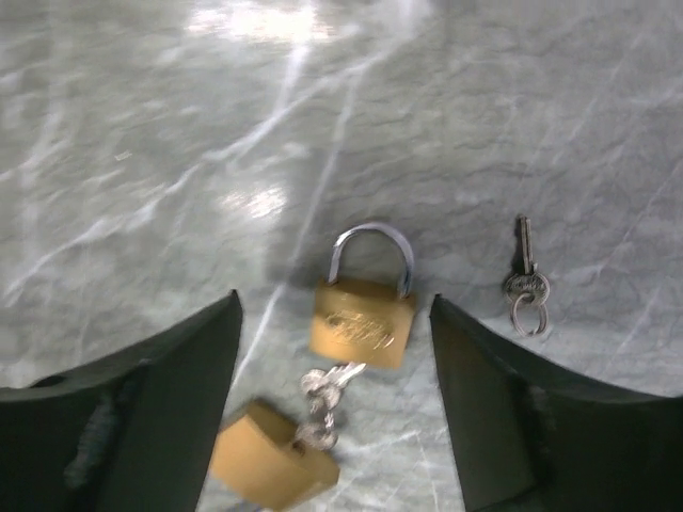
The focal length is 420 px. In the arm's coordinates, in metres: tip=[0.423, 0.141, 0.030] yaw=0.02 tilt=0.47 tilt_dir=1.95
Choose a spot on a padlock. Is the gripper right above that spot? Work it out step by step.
Padlock: at (361, 317)
Where the gripper would land: (335, 302)
Gap right in the image: about 0.010 m
Gap up in the image: about -0.005 m
Image right, in the arm's axes = (cos(yaw), sin(yaw)) = (cos(0.02), sin(0.02)) = (1.000, 0.020)
Image up, in the arm's axes = (-sin(yaw), cos(yaw)) = (-0.020, 1.000)
Move = gap right * image right + gap up * image up = 0.010 * (1.000, 0.020) + (-0.005) * (-0.020, 1.000) = (0.010, -0.005) m
Goal = tip + move = (0.423, 0.141) + (0.010, -0.005) = (0.433, 0.136) m
Length of the move = sqrt(0.010^2 + (-0.005)^2) = 0.011 m
Lined up (within 0.02 m)? 0.011 < 0.02, so yes
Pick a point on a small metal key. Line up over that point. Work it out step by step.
Small metal key: at (527, 290)
Where the gripper would land: (335, 302)
Gap right in the image: about 0.067 m
Gap up in the image: about 0.005 m
Image right, in the arm's axes = (cos(yaw), sin(yaw)) = (cos(0.02), sin(0.02)) = (1.000, 0.020)
Image up, in the arm's axes = (-sin(yaw), cos(yaw)) = (-0.020, 1.000)
Move = gap right * image right + gap up * image up = 0.067 * (1.000, 0.020) + 0.005 * (-0.020, 1.000) = (0.067, 0.006) m
Goal = tip + move = (0.423, 0.141) + (0.067, 0.006) = (0.490, 0.147) m
Length of the move = sqrt(0.067^2 + 0.006^2) = 0.067 m
Lined up to begin with (within 0.02 m)? 0.067 >= 0.02, so no
